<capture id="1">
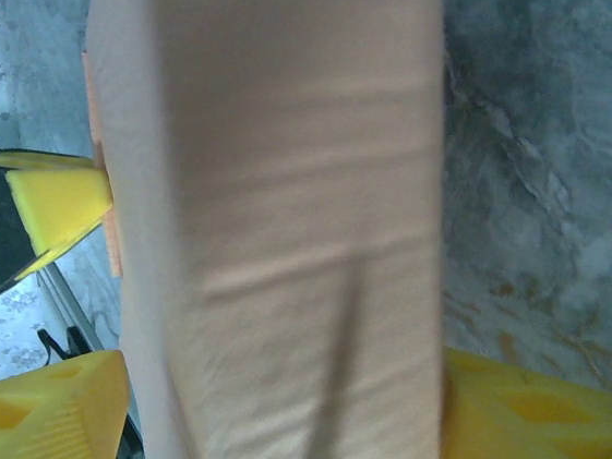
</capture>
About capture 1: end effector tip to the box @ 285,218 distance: 4.8 cm
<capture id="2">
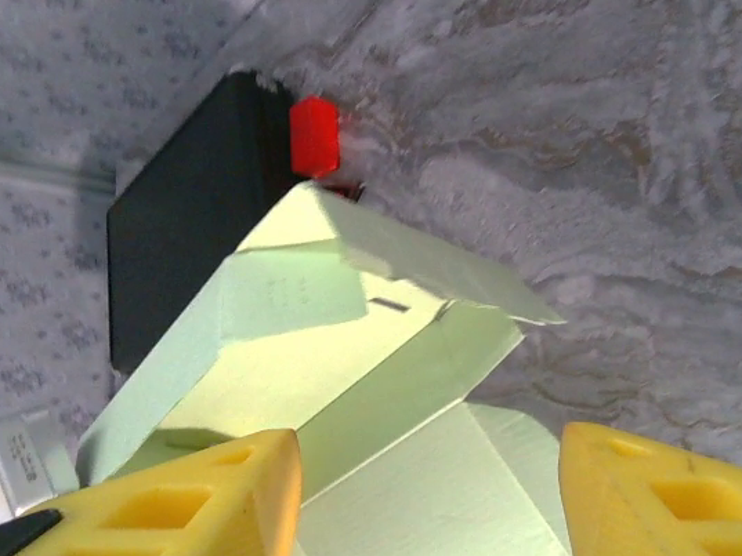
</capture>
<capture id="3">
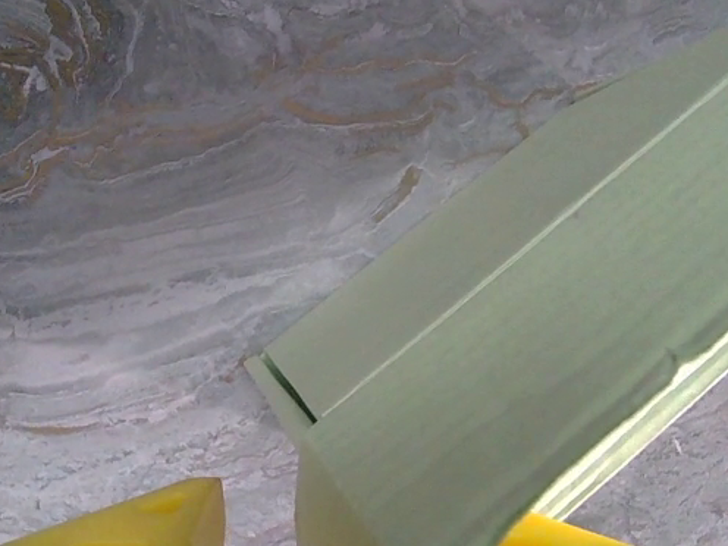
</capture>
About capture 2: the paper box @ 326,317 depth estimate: 16.3 cm
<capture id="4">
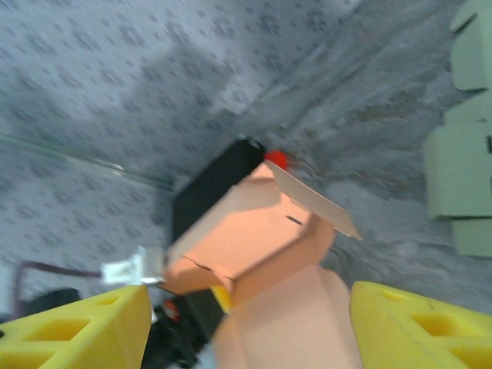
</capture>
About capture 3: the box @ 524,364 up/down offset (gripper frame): 2.6 cm up
